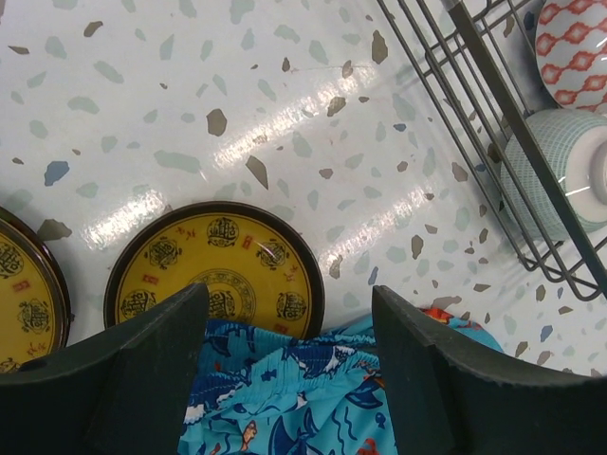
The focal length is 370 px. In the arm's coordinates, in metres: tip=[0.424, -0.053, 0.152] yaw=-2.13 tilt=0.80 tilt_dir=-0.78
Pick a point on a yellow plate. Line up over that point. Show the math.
Yellow plate: pixel (260, 272)
Going straight down, the gripper lands at: (257, 251)
Error right in the image ≈ 0.002 m
Error up in the image ≈ -0.016 m
Image right, in the arm's axes = (cos(yaw), sin(yaw)) = (cos(-2.13), sin(-2.13)) = (-0.531, -0.848)
Image up, in the arm's axes = (-sin(yaw), cos(yaw)) = (0.848, -0.531)
Move = error right * image right + error up * image up = 0.002 * (-0.531, -0.848) + (-0.016) * (0.848, -0.531) = (-0.015, 0.007) m
New position = tip + move = (0.424, -0.053) + (-0.015, 0.007) = (0.409, -0.046) m
Distance to move = sqrt((-0.015)^2 + 0.007^2) = 0.017 m
Already lined up (within 0.02 m)? 0.017 < 0.02, so yes
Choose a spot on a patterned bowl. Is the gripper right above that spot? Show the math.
Patterned bowl: pixel (572, 26)
Going straight down, the gripper lands at: (257, 251)
Error right in the image ≈ 0.234 m
Error up in the image ≈ 0.170 m
Image right, in the arm's axes = (cos(yaw), sin(yaw)) = (cos(-2.13), sin(-2.13)) = (-0.531, -0.848)
Image up, in the arm's axes = (-sin(yaw), cos(yaw)) = (0.848, -0.531)
Move = error right * image right + error up * image up = 0.234 * (-0.531, -0.848) + 0.170 * (0.848, -0.531) = (0.020, -0.289) m
New position = tip + move = (0.424, -0.053) + (0.020, -0.289) = (0.444, -0.342) m
Distance to move = sqrt(0.020^2 + (-0.289)^2) = 0.290 m
Lined up (within 0.02 m)? 0.290 >= 0.02, so no
